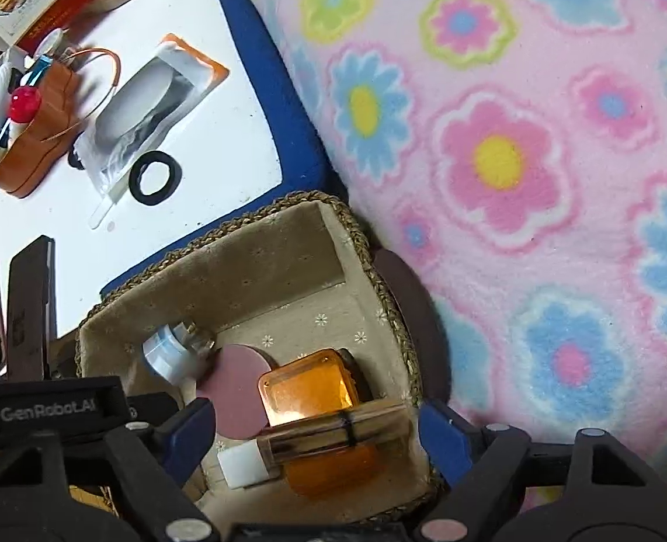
Q1. Who's farther from the camera here, the spot at (595, 260) or the spot at (214, 291)?
A1. spot at (214, 291)

Q2. What's the range from the camera to the spot at (453, 365)? Measure in centimetres. Just the number.
A2. 19.3

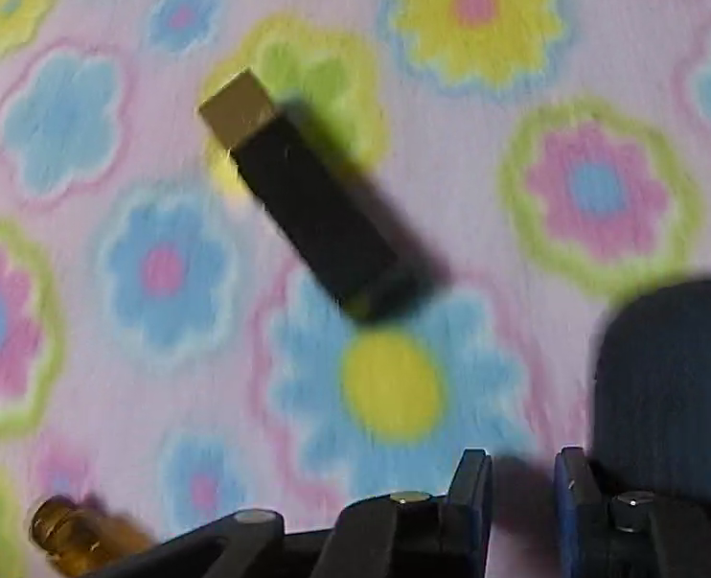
Q3. Who's farther from the camera here, the spot at (223, 555) or the spot at (285, 253)?
A3. spot at (285, 253)

Q4. What's the range from the camera to the spot at (537, 271)? Measure in centimetres. Just the number.
A4. 18.1

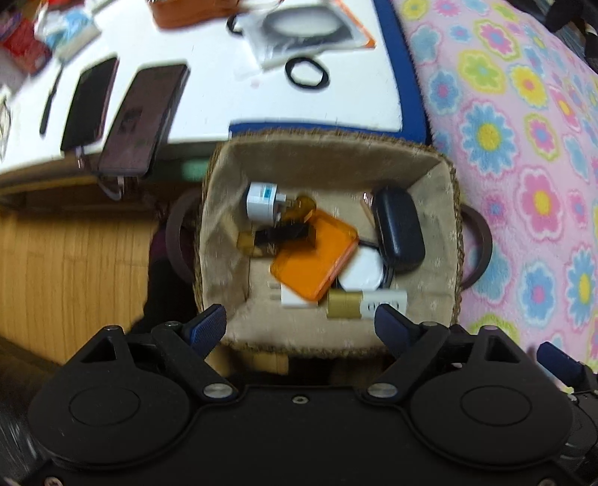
Q5. Who's farther from the camera here, the spot at (526, 192) or the spot at (188, 39)?
A5. spot at (188, 39)

Q6. What's the range from the camera to the spot at (309, 342)? Measure in centimetres. Just the number.
A6. 23.4

